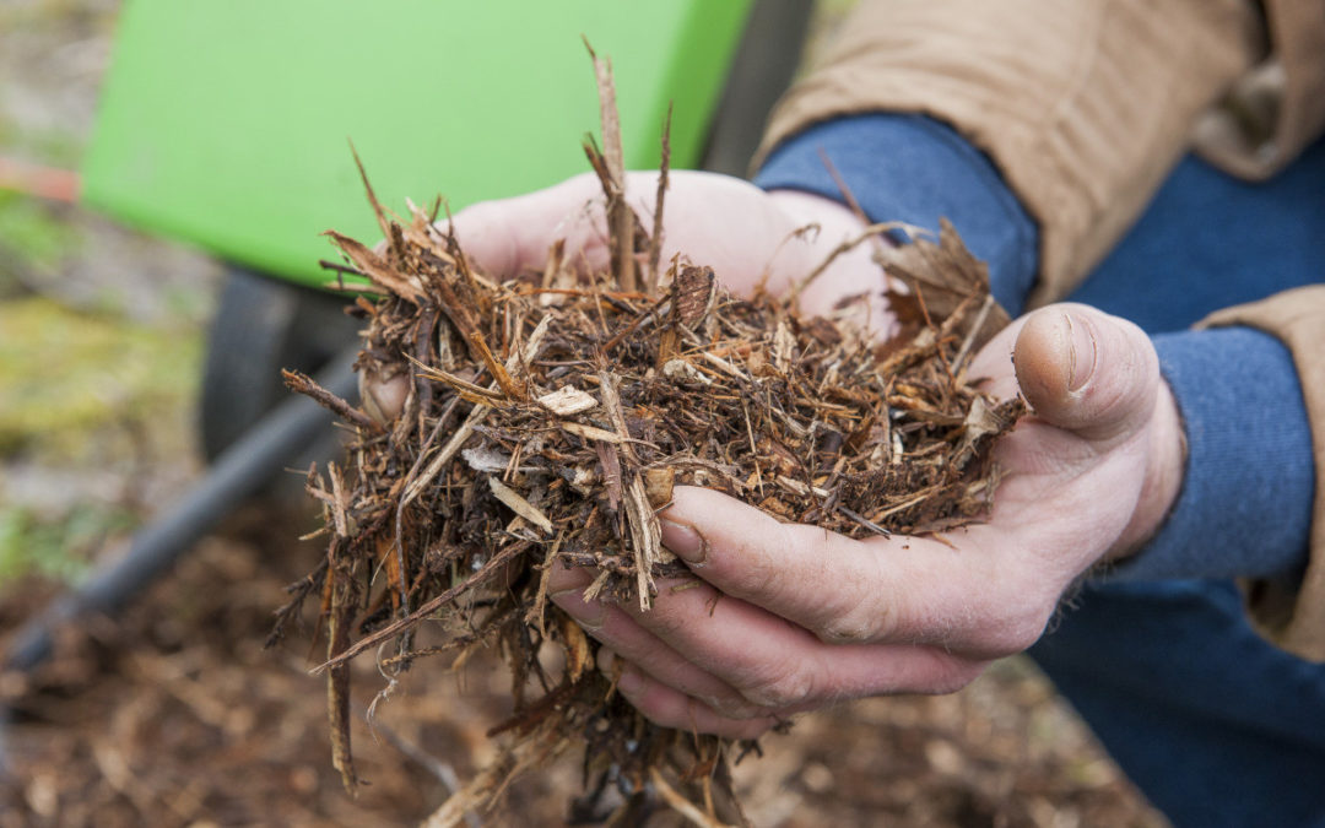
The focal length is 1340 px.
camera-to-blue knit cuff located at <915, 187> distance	18.1 inches
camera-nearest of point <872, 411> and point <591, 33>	point <872, 411>
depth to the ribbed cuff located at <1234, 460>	15.4 inches
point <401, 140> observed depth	20.5 inches
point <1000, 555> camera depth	14.1 inches
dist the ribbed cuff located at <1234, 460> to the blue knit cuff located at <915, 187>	5.5 inches
